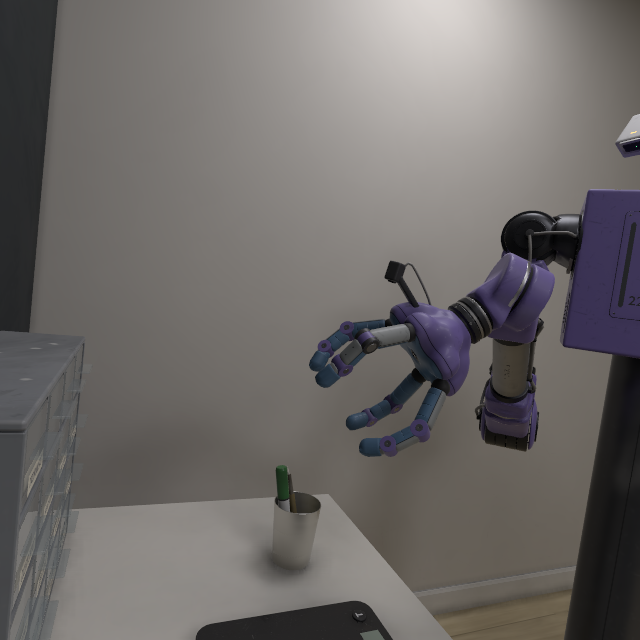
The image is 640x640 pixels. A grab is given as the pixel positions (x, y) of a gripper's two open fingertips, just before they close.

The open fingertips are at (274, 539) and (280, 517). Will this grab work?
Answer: Yes

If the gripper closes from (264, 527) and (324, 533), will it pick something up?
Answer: Yes

